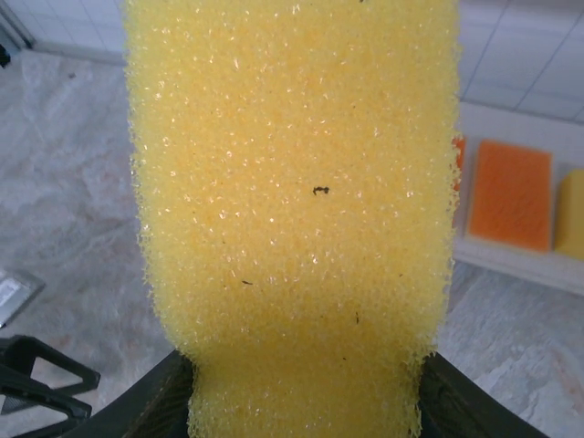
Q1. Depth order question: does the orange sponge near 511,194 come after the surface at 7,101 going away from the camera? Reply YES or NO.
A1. NO

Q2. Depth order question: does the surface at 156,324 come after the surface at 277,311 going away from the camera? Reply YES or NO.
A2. YES

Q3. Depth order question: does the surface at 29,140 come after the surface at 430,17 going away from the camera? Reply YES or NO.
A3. YES

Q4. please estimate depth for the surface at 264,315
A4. ~7.7 cm

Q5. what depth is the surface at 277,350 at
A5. ~7.7 cm

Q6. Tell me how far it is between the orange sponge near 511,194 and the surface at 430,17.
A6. ~32.8 cm

